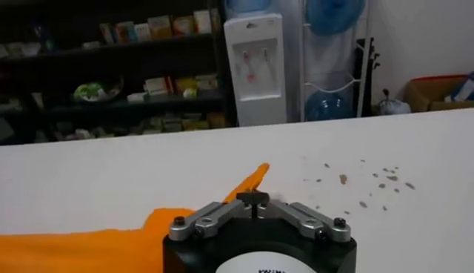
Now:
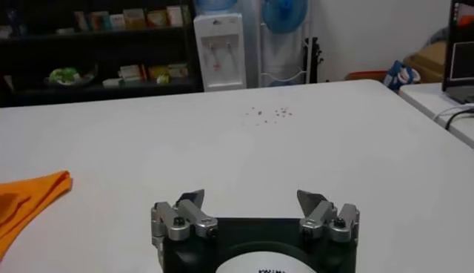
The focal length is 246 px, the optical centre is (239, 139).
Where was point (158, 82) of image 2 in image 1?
[185, 96]
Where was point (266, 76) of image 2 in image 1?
[308, 86]
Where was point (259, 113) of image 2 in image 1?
[342, 179]
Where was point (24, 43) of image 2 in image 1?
[53, 59]
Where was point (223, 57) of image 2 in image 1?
[258, 66]
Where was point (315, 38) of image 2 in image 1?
[372, 39]
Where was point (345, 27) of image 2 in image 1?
[409, 23]
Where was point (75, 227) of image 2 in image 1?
out of view
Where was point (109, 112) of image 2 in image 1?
[97, 163]
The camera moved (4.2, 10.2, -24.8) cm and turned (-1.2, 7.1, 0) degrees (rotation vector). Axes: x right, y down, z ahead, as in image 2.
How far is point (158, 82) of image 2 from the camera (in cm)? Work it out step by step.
Match in image 1: (185, 96)
Lens distortion: small
Corrected for the turn = (185, 96) rotated by (1.2, -7.1, 0) degrees = (152, 89)
Shift in y = 89 − 82 = 7 px, too small to triangulate
Depth by eye ≈ 176.4 cm
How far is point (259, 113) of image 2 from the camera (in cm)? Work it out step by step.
Match in image 1: (342, 179)
Lens distortion: small
Corrected for the turn = (342, 179) rotated by (1.2, -7.1, 0) degrees = (308, 172)
Shift in y = 172 − 113 = 59 px
Pixels from centre = 172 − 139 = 33 px
Depth = (focal length × move down − pixels from centre × move ahead) ÷ shift = (246 × 10.2 − 33 × (-24.8)) ÷ 59 = (2509.2 − (-818.4)) ÷ 59 = 3327.6 ÷ 59 = 56.4 cm
